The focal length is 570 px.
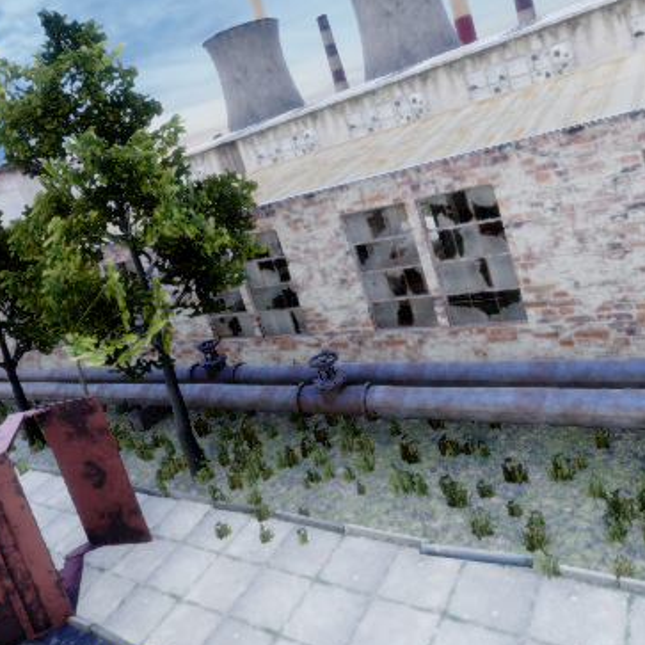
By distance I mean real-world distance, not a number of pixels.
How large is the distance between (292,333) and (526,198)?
8509mm

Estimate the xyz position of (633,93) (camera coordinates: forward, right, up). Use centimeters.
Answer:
(1095, 584, 440)

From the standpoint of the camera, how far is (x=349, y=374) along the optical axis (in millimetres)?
12830

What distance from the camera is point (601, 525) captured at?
29.0ft

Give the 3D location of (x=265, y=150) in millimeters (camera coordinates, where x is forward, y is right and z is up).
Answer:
(43888, -4628, 13926)

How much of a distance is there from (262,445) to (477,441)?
186 inches

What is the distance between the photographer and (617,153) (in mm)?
10531

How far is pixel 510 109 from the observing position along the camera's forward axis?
1388 centimetres

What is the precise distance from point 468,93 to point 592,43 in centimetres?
644

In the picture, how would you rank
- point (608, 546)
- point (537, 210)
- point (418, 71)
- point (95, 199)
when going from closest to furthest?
point (608, 546), point (95, 199), point (537, 210), point (418, 71)

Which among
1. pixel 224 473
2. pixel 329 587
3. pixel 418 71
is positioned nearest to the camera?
pixel 329 587

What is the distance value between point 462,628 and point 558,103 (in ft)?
33.7

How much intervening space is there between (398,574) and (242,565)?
2.64m

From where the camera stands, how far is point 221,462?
13005 millimetres

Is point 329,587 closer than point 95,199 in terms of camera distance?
Yes

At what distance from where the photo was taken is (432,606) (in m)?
8.29

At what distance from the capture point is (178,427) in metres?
12.4

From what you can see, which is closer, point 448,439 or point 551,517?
point 551,517

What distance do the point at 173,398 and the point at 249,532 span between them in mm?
3231

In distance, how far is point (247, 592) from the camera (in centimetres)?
937

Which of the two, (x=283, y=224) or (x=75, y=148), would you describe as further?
(x=283, y=224)

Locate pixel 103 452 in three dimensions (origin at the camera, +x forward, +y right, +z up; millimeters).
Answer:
(10498, -4049, -2327)

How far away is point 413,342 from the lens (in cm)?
1441
